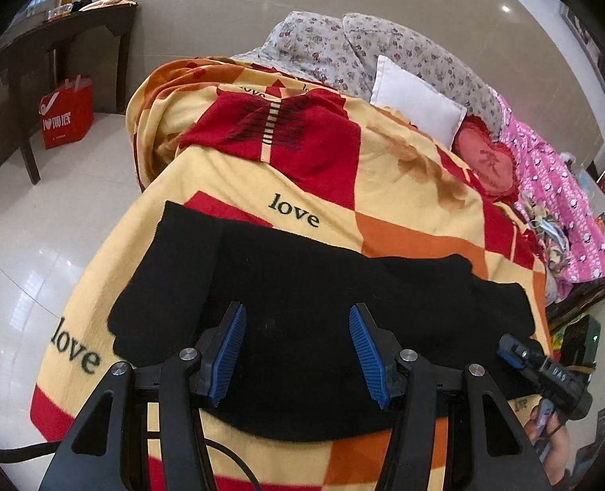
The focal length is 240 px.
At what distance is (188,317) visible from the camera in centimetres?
13.7

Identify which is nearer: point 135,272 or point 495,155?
point 135,272

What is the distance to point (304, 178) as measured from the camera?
29.3 centimetres

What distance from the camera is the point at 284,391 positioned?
5.18 inches

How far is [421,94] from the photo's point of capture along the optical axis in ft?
2.214

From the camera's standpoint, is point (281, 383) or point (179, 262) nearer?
point (281, 383)

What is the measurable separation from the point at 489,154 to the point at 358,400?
1095 millimetres

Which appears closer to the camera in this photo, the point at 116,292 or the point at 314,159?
the point at 116,292

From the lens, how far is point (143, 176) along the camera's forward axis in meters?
0.378

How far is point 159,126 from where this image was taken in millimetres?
334

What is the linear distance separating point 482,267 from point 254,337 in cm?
36.9

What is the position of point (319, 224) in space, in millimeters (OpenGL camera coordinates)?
(18, 22, -257)

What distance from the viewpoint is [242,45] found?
905 mm

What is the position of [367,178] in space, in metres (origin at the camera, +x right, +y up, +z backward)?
(0.090, 0.093, -0.320)

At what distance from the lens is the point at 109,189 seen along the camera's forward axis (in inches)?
30.25

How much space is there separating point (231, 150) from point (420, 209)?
0.893 feet

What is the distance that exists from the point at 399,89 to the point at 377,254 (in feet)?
2.408
